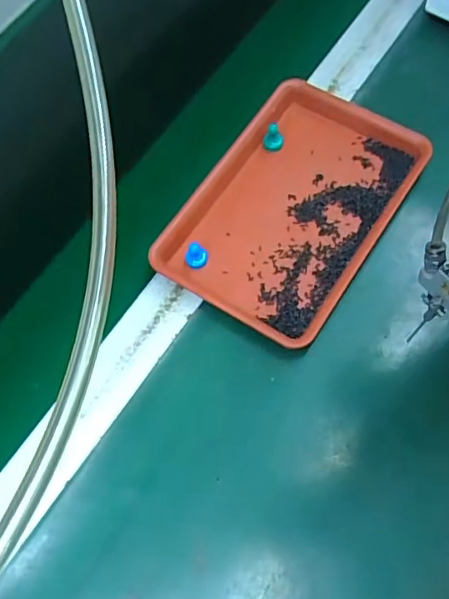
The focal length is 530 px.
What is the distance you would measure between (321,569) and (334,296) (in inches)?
8.25

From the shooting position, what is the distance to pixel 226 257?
46.9 centimetres

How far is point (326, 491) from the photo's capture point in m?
0.386

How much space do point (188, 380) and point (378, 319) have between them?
16.5 centimetres

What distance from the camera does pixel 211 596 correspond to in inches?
13.92

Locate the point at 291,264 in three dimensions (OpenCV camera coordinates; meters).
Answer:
(0.059, -0.029, 0.461)

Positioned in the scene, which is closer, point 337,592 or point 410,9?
point 337,592

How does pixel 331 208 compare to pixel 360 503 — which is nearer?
pixel 360 503

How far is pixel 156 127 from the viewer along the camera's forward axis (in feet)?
5.043

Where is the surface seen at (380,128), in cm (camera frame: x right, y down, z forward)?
(14.5, -15.7, 49.9)

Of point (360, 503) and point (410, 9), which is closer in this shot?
point (360, 503)

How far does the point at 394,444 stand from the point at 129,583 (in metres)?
0.220

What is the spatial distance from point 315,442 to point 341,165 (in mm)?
259

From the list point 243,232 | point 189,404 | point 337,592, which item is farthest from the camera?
point 243,232

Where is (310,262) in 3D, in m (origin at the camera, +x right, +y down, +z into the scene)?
(0.075, -0.031, 0.460)

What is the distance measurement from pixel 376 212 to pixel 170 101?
1.202m

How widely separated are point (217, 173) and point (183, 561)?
326 mm

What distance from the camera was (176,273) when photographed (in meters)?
0.449

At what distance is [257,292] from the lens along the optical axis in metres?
0.452

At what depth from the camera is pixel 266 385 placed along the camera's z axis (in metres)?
0.421

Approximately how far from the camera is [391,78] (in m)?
0.544

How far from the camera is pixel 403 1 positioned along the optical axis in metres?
0.602

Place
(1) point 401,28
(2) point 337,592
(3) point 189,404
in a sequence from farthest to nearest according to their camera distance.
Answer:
1. (1) point 401,28
2. (3) point 189,404
3. (2) point 337,592
